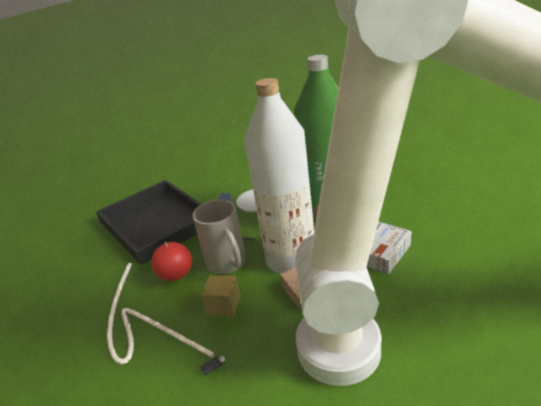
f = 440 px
Measured point to point, the mug @ x=220, y=236 and the plug @ x=212, y=364 are 20.3 cm apart.
The tray @ x=150, y=219 sits 92.2 cm from the camera.
Of the pair the mug @ x=220, y=236 and the plug @ x=212, y=364, the one farther out is the mug.
The camera depth at the spot at pixel x=312, y=358 is 54.3 cm.
